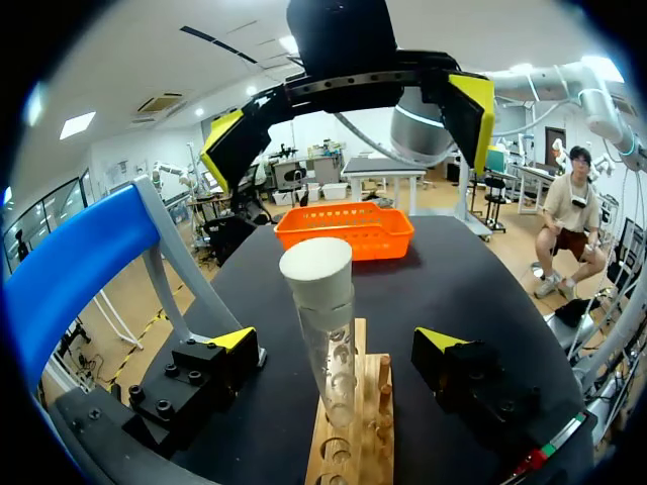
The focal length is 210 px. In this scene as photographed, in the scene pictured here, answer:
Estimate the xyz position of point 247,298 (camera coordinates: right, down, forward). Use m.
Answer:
(-0.169, 0.090, 0.390)

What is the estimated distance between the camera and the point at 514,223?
7.360 ft

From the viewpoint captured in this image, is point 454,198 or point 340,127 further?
point 340,127

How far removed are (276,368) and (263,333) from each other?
72 mm

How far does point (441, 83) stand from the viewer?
0.09 m

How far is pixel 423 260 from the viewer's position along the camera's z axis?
0.44 metres

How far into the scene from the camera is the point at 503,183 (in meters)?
2.00

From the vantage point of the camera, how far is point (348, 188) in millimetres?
3888

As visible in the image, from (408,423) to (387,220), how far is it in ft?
1.52

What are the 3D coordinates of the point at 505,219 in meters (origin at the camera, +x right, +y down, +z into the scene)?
(2.539, -0.488, 2.384)

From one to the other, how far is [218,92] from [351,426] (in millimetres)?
4639

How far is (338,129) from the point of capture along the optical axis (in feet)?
14.32

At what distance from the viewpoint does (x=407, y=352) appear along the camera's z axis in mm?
256

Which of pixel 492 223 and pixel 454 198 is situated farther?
pixel 454 198

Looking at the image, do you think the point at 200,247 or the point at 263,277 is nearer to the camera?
the point at 263,277

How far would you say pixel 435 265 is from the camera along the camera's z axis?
421 mm

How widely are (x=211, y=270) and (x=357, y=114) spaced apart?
4.43 meters

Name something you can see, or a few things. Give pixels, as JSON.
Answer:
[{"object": "test tube", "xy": [324, 308]}, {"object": "white stopper", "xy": [316, 268]}]
